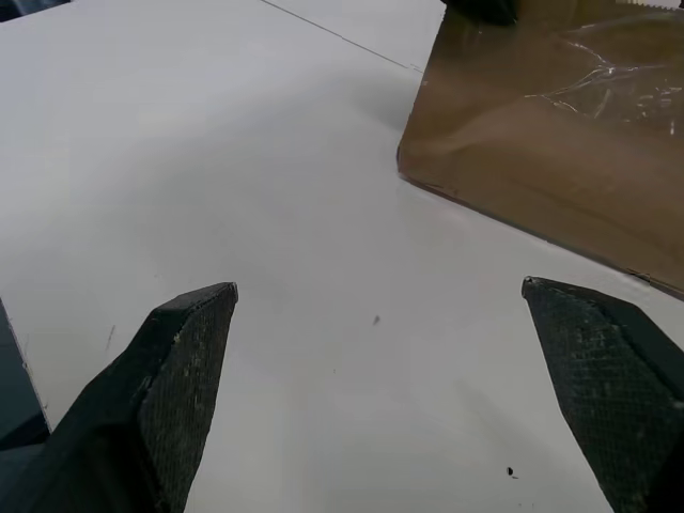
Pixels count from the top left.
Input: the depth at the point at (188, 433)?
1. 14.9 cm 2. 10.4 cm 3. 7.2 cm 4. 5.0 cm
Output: 3
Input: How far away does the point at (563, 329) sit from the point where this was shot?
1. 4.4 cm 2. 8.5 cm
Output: 2
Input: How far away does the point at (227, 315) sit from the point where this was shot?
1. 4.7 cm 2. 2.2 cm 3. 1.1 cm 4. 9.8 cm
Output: 4
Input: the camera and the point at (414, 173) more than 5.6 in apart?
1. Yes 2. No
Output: 1
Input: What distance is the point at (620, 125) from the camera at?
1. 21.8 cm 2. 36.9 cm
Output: 1
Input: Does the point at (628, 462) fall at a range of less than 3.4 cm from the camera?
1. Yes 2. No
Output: 2
